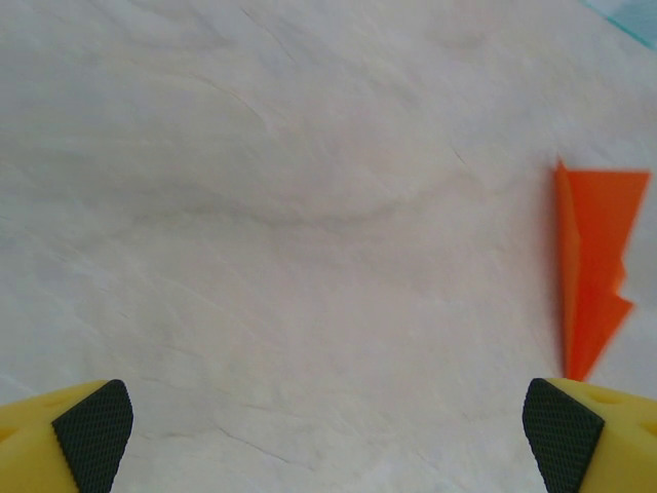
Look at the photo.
**Question:** Please find the distance between the orange paper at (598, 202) and the gripper's fingertips. Use a full sentence.
**Answer:** The gap from the gripper tips to the orange paper is around 32.4 cm.

